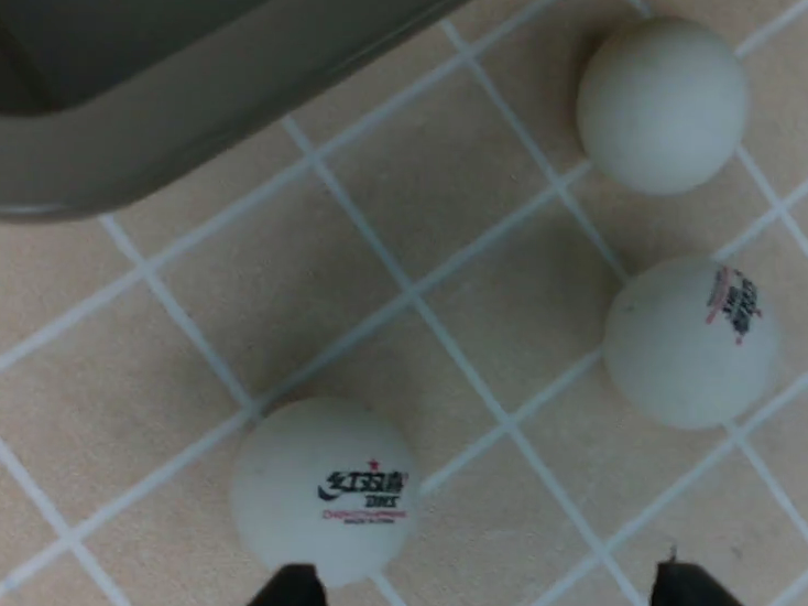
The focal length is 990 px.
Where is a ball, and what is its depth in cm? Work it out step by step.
Location: (664, 89)
Edge pixels: (599, 169), (724, 43)
Span in pixels = √((724 - 599)² + (169 - 43)²) = 177 px
Physical span ≈ 3.9 cm
Depth = focal length · physical span / span in pixels = 990 · 3.9 / 177 = 21.8 cm
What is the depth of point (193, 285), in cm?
22.2
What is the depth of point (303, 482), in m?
0.19
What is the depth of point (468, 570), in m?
0.23
